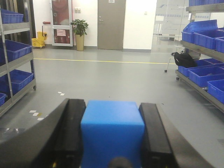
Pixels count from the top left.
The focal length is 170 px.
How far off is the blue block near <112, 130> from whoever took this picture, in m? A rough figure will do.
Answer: The camera is 0.09 meters from the blue block near <112, 130>.
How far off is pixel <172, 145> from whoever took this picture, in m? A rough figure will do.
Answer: The camera is 0.08 meters from pixel <172, 145>.
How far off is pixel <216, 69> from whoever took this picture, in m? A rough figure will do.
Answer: The camera is 2.60 meters from pixel <216, 69>.
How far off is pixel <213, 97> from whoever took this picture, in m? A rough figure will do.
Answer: The camera is 2.03 meters from pixel <213, 97>.
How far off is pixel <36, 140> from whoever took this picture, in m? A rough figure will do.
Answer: The camera is 0.07 meters from pixel <36, 140>.
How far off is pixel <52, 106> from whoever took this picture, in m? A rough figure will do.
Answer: The camera is 2.15 meters from pixel <52, 106>.
